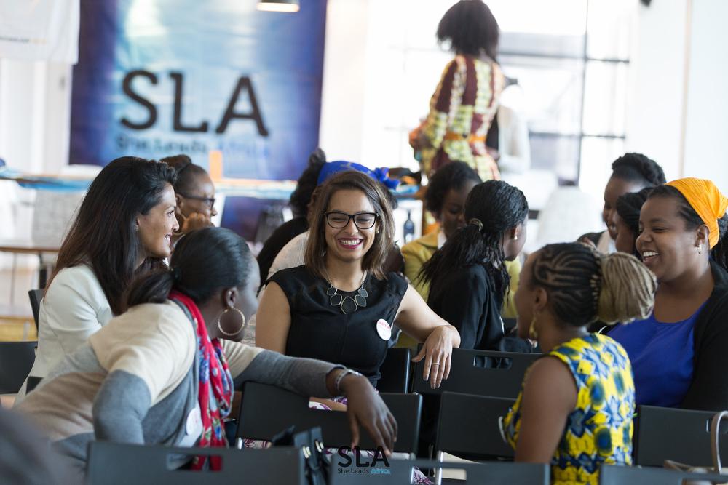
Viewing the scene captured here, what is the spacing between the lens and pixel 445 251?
335cm

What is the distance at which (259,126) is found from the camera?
940 cm

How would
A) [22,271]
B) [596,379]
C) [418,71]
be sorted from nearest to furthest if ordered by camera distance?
[596,379], [418,71], [22,271]

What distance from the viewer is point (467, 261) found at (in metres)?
3.26

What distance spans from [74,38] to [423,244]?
153 inches

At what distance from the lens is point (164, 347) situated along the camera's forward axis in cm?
181

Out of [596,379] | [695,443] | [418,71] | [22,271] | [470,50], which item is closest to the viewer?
[596,379]

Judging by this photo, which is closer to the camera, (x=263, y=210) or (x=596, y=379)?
(x=596, y=379)

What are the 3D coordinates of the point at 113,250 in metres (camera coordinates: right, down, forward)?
(-0.75, 0.02, 2.64)

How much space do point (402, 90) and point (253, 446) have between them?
273 inches

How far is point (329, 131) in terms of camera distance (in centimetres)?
939

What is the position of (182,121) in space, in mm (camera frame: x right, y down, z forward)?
(-1910, -1278, 9289)

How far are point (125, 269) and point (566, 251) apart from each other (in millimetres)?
1332

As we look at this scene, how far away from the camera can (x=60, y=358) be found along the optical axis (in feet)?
8.39

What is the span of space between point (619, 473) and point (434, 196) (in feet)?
9.02

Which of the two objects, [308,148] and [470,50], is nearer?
[470,50]

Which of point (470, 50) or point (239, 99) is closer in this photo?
point (470, 50)

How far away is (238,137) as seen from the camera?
939 centimetres

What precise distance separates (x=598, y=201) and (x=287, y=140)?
10.8 ft

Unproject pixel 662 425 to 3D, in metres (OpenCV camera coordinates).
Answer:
(0.77, 0.48, 2.29)

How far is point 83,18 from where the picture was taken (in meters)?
9.20

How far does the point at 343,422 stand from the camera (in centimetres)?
231

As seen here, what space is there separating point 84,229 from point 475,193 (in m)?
1.52
